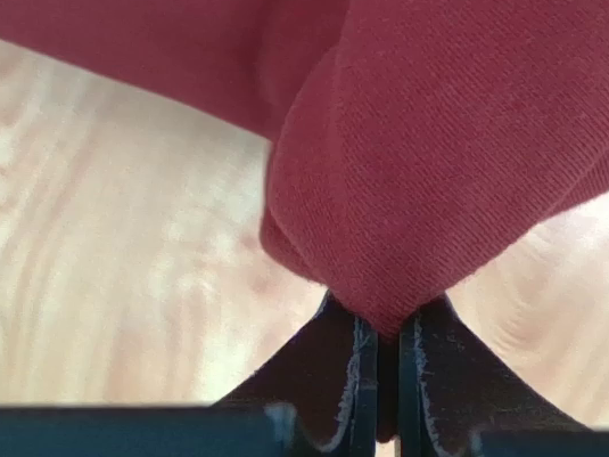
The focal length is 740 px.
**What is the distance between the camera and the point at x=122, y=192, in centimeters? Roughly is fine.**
approx. 28 centimeters

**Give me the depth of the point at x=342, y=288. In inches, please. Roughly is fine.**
approx. 5 inches

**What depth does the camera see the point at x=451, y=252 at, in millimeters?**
approx. 115 millimeters

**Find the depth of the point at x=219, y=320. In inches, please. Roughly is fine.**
approx. 12 inches

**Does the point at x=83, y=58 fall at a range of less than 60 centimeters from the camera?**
yes

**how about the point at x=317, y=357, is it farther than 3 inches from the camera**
yes

